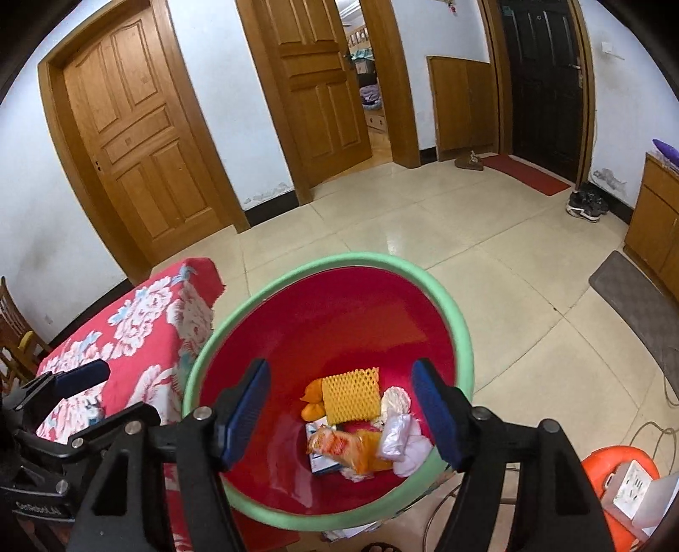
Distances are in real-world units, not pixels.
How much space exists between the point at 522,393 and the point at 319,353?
0.615m

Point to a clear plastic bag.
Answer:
[393,435]

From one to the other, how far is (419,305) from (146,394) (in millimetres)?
265

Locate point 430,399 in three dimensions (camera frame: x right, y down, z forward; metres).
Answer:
(0.036, 0.042, 0.095)

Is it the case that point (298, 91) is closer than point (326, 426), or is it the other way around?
point (326, 426)

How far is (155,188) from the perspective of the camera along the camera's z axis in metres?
1.316

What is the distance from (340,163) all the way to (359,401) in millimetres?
1972

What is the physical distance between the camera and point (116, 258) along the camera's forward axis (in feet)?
4.161

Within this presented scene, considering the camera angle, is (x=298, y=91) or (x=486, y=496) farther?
(x=298, y=91)

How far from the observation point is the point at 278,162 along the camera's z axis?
1410mm

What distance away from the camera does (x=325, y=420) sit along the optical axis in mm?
365

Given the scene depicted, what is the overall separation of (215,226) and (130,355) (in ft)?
5.481

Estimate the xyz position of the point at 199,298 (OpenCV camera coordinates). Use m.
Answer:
(-0.197, 0.004, 0.329)

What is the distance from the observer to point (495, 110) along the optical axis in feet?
5.037

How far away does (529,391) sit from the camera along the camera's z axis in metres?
0.560

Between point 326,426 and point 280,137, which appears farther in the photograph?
point 280,137

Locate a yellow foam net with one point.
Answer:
(350, 397)

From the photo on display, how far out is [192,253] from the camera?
5.153 feet

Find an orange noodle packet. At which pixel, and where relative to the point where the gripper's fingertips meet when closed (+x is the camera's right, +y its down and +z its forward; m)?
[340, 446], offset (-0.001, 0.162, 0.173)

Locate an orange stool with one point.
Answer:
(594, 467)

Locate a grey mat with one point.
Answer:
(637,306)

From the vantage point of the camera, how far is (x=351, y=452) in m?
0.292
